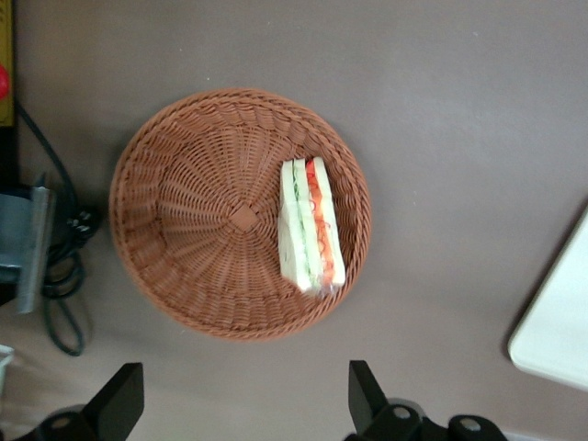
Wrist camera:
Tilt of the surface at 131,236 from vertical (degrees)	28 degrees
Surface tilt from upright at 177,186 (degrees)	88 degrees
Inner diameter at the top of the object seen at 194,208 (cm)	27 cm
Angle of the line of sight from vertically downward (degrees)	15 degrees
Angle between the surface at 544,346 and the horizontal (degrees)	1 degree
